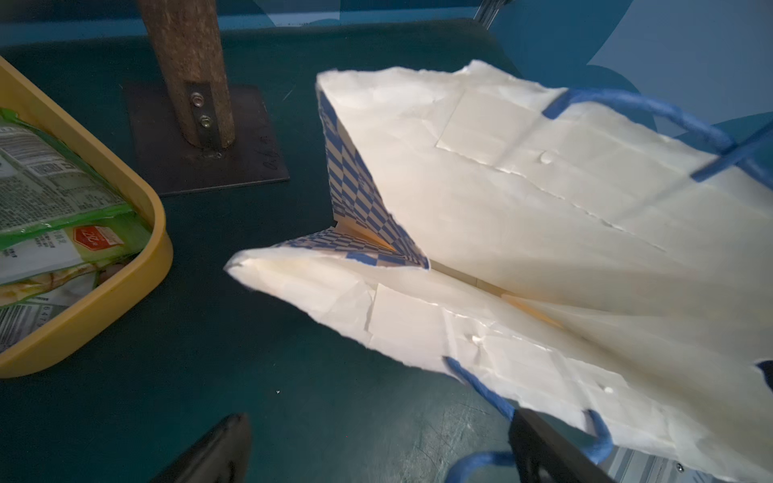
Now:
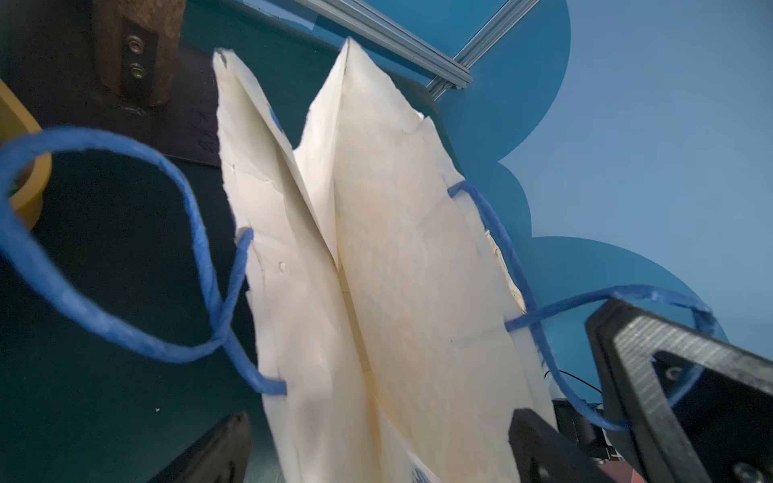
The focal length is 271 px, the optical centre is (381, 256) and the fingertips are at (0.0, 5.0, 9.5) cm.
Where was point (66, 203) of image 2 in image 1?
[186, 241]
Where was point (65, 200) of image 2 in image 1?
[185, 240]
